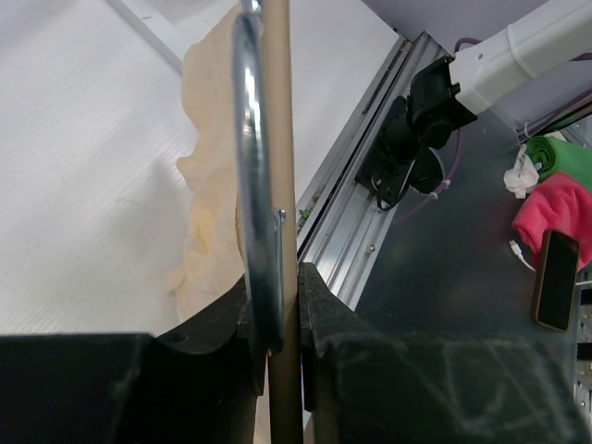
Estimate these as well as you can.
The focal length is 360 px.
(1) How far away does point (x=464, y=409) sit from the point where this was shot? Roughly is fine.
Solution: Close to 3 cm.
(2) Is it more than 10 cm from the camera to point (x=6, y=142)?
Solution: Yep
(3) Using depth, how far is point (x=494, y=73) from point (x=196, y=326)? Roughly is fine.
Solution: Estimated: 43 cm.
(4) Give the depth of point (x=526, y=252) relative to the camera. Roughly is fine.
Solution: It's about 63 cm away.
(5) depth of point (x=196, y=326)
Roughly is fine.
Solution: It's roughly 8 cm from the lens.
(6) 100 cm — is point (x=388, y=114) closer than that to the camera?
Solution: Yep
